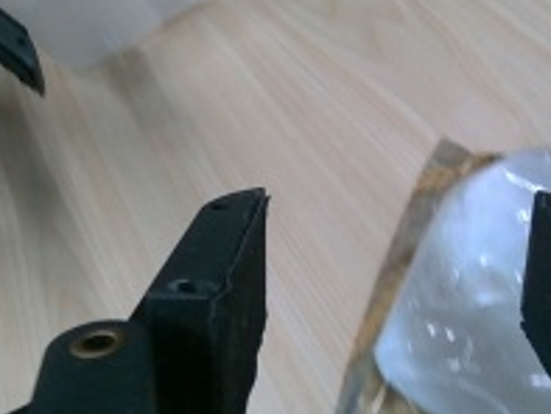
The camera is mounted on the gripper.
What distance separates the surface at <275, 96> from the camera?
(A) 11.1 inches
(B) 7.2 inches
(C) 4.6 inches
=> A
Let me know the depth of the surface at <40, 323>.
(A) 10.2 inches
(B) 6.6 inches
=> A
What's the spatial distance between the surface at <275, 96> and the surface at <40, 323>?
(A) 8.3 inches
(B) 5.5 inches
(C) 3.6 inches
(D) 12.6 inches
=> B
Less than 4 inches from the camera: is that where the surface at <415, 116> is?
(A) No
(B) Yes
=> A
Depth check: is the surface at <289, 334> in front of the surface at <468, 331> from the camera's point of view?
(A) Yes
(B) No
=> B
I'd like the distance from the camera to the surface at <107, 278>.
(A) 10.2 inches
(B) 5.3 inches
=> A
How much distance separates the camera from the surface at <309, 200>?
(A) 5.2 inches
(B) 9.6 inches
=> B
